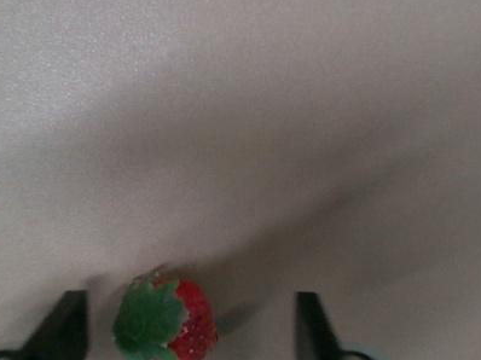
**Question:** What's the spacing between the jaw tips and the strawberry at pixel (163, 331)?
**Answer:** 21mm

